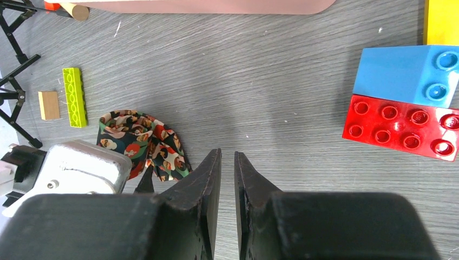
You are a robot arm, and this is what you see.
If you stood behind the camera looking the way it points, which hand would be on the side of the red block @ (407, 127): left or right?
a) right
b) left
a
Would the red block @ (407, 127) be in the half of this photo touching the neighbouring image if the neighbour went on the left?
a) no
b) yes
a
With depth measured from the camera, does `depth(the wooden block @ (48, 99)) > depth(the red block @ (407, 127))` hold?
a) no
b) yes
b
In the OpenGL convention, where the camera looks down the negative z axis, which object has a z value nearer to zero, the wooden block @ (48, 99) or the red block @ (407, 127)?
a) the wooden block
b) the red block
b
